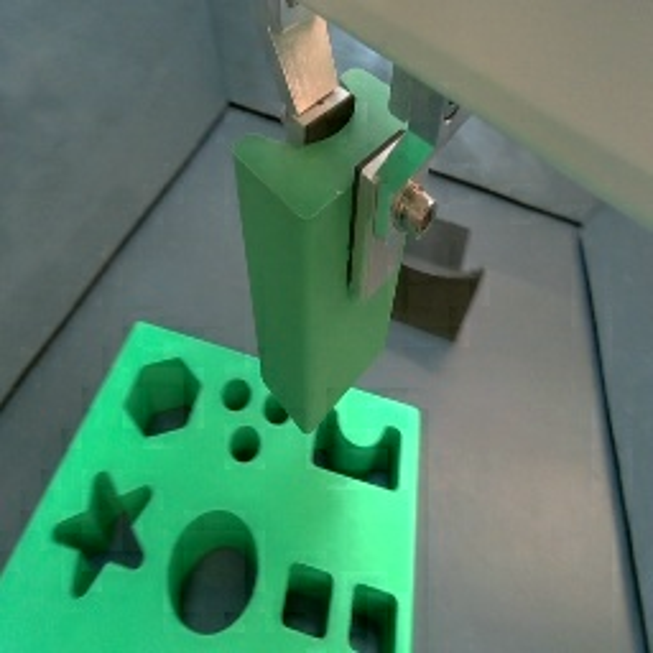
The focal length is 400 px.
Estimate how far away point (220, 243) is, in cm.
44.6
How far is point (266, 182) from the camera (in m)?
0.118
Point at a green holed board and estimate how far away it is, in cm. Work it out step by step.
Pixel: (182, 460)
Edges: (49, 488), (417, 488)
Size in pixels = 417 - 49 = 368 px
Physical size ≈ 23.3 cm
Depth = focal length * physical size / size in pixels = 400 * 23.3 / 368 = 25.3 cm
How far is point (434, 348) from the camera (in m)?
0.400
